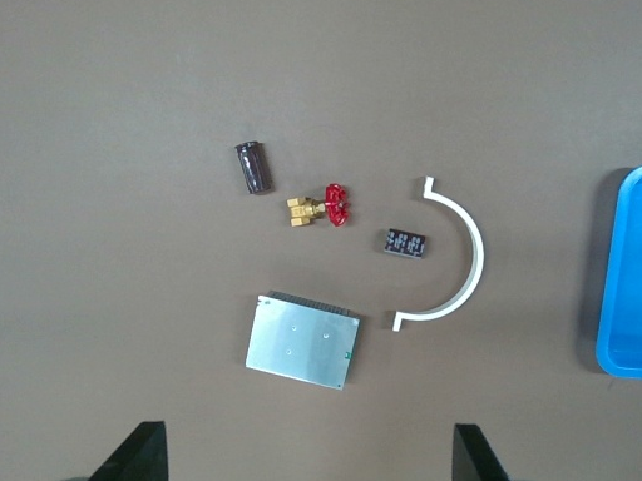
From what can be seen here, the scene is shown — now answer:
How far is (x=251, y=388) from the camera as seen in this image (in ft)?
2.185

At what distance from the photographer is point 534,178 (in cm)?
59.2

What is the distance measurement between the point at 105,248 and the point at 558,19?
2.084 feet

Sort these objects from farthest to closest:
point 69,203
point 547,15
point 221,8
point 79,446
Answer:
point 79,446, point 69,203, point 221,8, point 547,15

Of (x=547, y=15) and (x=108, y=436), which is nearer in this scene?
(x=547, y=15)

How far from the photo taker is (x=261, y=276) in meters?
0.646

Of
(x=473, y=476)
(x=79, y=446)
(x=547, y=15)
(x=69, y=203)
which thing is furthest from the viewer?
(x=79, y=446)

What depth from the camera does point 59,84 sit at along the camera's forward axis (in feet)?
2.108

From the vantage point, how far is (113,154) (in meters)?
0.646

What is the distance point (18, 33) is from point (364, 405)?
0.657 metres

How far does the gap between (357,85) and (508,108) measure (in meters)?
0.184

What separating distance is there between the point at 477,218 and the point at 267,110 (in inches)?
11.60

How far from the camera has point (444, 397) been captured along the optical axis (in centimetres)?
63.8

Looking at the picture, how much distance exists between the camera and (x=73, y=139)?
65.0cm

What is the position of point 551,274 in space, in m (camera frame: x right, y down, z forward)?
(0.293, 0.044, 0.604)

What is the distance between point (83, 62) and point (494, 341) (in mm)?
638

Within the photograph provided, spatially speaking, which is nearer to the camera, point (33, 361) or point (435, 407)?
point (435, 407)

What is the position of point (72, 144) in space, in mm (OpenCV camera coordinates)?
(-324, -124, 651)

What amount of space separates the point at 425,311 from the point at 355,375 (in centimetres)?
12.9

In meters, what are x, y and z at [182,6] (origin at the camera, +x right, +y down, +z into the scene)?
(-0.169, -0.285, 0.614)

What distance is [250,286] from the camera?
649mm

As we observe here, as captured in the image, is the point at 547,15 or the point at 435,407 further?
the point at 435,407

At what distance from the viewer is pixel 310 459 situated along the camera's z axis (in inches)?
26.36
